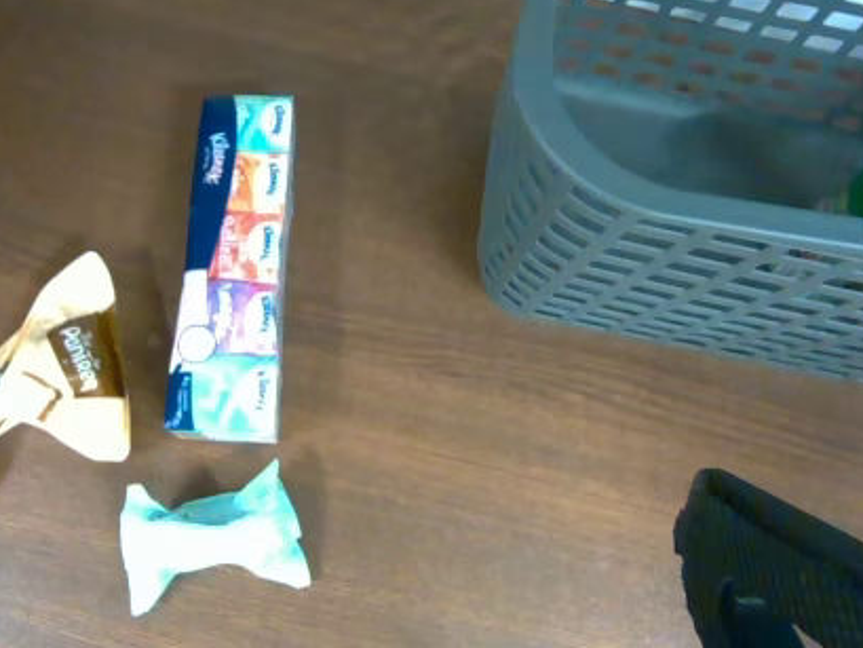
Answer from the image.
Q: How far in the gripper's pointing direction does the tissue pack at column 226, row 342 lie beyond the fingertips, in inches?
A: It's 13.0 in.
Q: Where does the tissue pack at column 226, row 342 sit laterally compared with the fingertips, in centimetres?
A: Maybe 8.6 cm left.
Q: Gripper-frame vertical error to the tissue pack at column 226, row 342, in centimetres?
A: It's 18.0 cm down in the gripper's frame.
